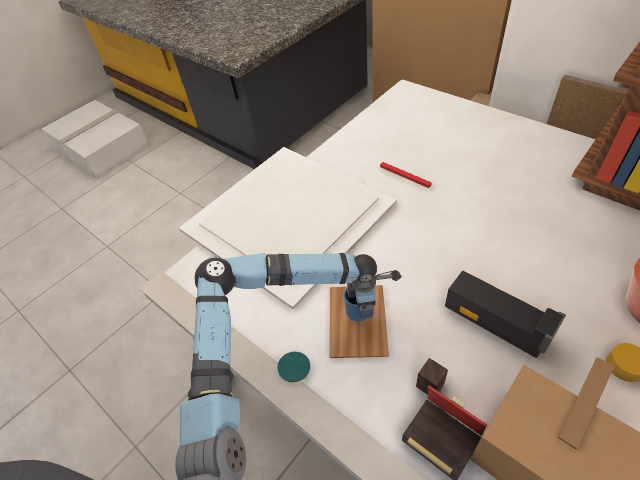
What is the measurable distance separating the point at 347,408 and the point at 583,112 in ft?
5.887

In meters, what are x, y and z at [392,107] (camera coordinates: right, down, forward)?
(0.360, -0.658, 2.213)

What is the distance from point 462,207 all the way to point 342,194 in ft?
1.542

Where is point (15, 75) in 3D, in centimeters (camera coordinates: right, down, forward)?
(-243.8, -131.7, 356.8)

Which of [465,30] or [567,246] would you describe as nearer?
[567,246]

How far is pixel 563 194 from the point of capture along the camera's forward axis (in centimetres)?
171.8

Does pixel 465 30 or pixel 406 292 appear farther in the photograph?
pixel 465 30

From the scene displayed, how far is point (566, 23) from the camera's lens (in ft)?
6.378

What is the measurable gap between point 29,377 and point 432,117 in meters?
2.414

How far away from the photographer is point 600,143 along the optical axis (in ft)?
5.870

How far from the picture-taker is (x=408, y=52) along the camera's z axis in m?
2.907

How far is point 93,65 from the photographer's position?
399.5cm

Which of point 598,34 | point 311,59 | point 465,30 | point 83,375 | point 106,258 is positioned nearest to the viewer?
point 598,34

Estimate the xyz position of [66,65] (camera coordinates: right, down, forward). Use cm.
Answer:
(-217.5, -149.7, 382.4)

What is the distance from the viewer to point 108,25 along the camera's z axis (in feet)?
10.394

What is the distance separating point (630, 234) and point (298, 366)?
1241 millimetres

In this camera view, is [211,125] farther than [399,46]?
Yes

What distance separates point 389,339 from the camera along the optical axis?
1386 mm

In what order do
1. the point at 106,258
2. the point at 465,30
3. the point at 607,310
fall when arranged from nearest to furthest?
1. the point at 607,310
2. the point at 465,30
3. the point at 106,258

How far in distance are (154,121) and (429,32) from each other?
234.0cm

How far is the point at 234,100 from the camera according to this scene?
289.6 centimetres

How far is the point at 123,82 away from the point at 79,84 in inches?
19.34

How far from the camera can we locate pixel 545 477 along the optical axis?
94.4 cm
